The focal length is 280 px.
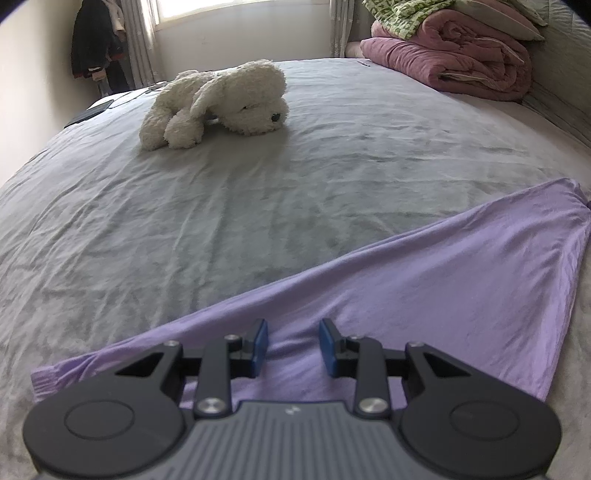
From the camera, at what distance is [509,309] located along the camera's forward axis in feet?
0.528

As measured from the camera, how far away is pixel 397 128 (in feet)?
1.291

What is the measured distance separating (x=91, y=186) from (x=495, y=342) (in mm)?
527

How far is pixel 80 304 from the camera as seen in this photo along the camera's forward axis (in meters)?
0.190

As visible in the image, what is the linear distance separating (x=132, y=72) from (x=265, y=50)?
1.115 meters

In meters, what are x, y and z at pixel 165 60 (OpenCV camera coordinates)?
(-1.052, -1.658, 1.669)

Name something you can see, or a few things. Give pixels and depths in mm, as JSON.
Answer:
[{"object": "lilac garment", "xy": [443, 288], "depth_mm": 181}, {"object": "grey bed sheet", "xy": [222, 222], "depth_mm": 249}, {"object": "white plush dog", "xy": [222, 103], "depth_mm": 360}]

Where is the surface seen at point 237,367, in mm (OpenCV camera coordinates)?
(-21, 40, 97)

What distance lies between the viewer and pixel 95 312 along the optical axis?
185 millimetres

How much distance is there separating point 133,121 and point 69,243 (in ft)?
1.772

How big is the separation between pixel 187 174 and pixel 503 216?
377 mm

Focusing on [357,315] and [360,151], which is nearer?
[357,315]

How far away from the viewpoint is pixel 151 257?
224mm

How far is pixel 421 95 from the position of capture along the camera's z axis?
0.557 meters

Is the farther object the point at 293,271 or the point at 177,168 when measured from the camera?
the point at 177,168

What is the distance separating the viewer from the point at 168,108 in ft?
1.369

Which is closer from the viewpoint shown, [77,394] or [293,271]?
[77,394]

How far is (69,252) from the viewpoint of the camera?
9.37 inches
